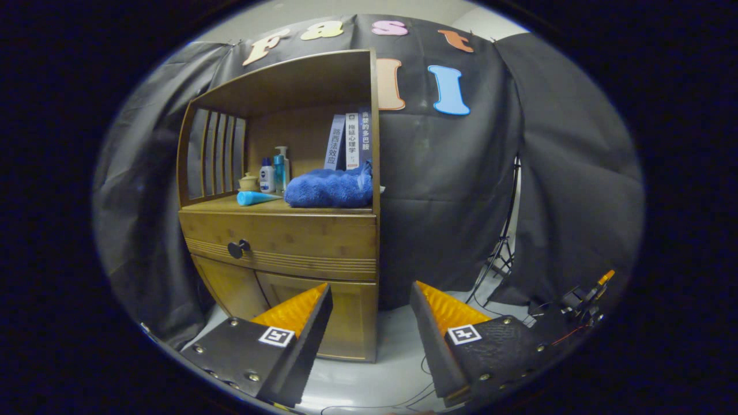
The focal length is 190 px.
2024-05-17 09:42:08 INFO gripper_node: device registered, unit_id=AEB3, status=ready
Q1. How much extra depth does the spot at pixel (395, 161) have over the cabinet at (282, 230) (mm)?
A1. The depth offset of the spot at pixel (395, 161) relative to the cabinet at (282, 230) is 350 millimeters.

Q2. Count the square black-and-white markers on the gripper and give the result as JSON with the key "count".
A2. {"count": 2}

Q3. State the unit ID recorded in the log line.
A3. The unit ID is AEB3.

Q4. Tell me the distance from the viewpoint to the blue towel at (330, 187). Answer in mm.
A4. The camera depth at the blue towel at (330, 187) is 300 millimeters.

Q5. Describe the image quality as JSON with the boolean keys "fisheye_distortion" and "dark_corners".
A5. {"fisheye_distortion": true, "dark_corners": true}

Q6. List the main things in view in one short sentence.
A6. A wooden cabinet holds a blue towel, books, bottles and a light blue tube, with colourful letters on a black curtain behind it and two gripper fingers in front.

